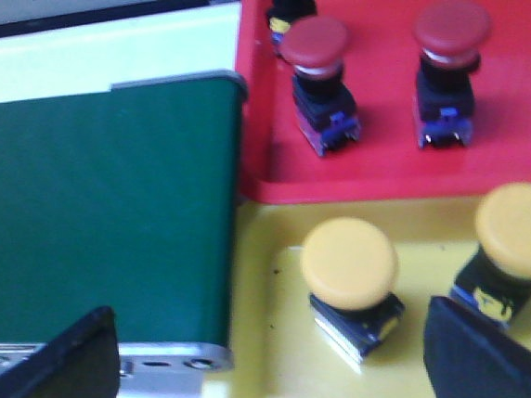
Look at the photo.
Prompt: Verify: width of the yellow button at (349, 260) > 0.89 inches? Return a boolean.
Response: true

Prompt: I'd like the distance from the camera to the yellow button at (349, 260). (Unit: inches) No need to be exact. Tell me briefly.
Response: 7 inches from the camera.

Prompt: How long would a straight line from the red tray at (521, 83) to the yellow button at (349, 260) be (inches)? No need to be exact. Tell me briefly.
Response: They're about 8 inches apart.

